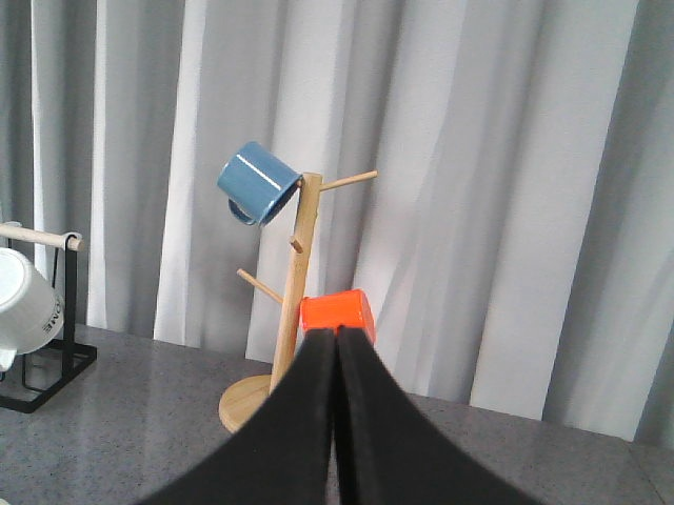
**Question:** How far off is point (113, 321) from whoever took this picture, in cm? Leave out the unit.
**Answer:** 75.7

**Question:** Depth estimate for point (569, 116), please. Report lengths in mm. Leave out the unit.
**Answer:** 590

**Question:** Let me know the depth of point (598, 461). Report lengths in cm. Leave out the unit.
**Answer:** 62.9

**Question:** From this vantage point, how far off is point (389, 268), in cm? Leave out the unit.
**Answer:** 66.4

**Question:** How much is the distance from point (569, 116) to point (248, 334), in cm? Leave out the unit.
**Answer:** 50.5

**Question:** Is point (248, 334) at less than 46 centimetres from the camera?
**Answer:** No

